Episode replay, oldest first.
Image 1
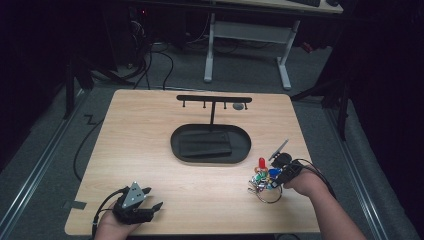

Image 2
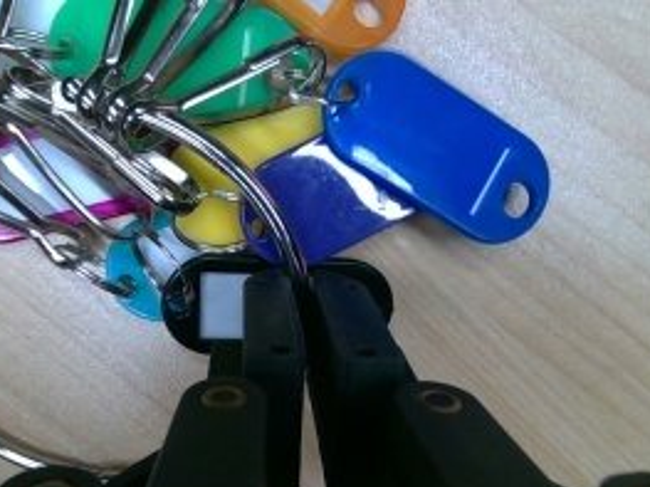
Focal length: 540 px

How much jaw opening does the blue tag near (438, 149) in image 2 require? 2.1 centimeters
